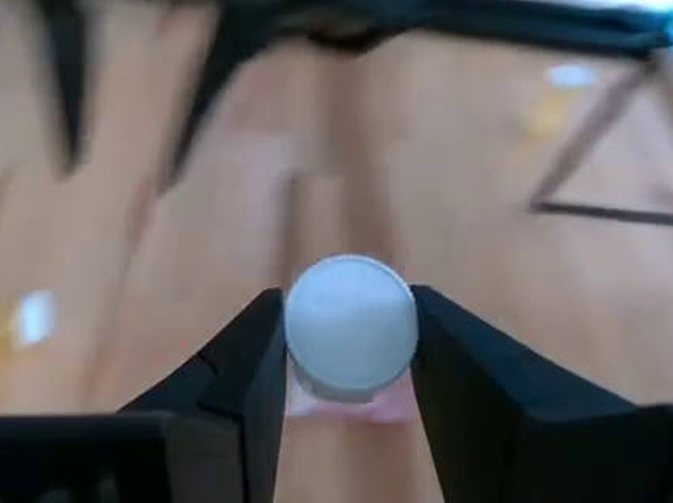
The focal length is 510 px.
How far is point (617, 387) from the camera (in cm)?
31.2
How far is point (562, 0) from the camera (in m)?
0.584
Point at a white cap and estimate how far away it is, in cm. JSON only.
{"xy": [349, 301], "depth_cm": 9.5}
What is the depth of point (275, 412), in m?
0.086
